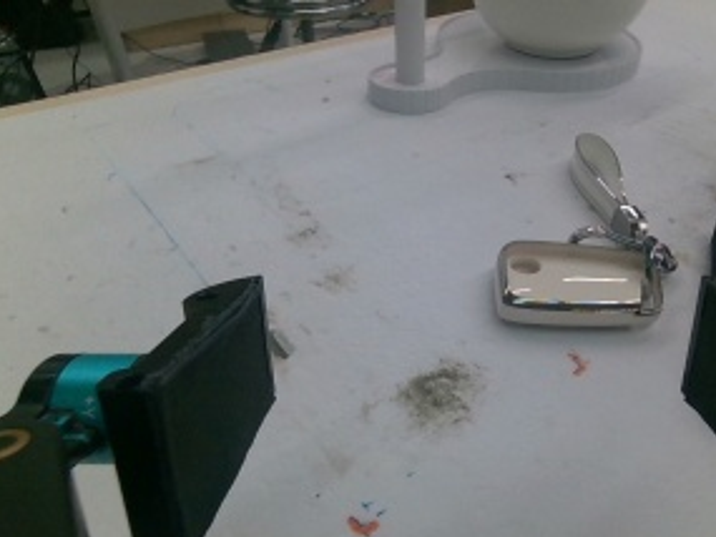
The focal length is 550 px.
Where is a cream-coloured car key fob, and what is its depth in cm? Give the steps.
Position in the image: (569, 284)
Edge pixels: (496, 283), (659, 283)
Apparent span = 659 − 496 = 163 px
Physical span ≈ 6.8 cm
Distance from the camera = focal length × physical span / apparent span = 550 × 6.8 / 163 = 22.9 cm
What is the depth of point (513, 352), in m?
0.210
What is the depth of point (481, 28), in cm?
46.6
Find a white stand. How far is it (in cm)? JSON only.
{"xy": [468, 66], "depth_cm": 40.0}
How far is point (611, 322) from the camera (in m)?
0.214
